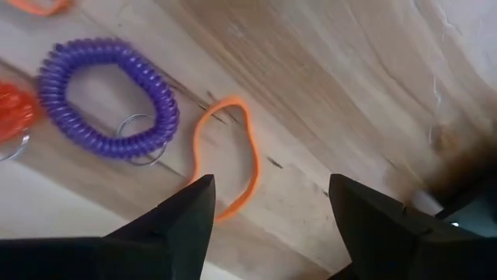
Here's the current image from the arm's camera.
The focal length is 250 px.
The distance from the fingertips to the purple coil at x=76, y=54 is 94 mm.
